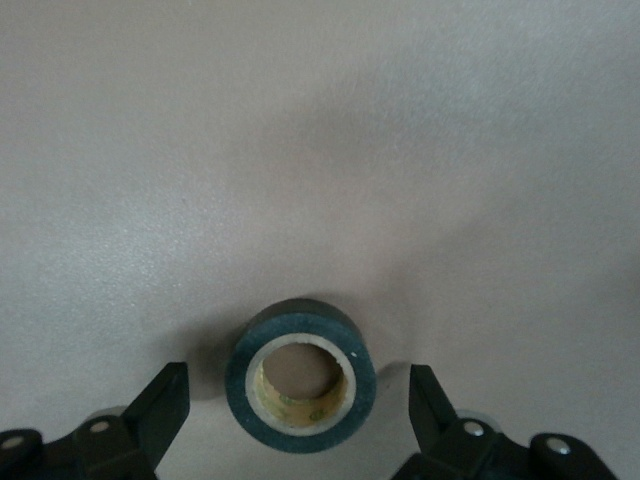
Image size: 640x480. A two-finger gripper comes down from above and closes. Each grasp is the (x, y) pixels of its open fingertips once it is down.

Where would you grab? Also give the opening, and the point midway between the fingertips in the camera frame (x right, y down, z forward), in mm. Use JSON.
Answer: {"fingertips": [[203, 358], [398, 374]], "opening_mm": 74, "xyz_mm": [-8, 46, 147]}

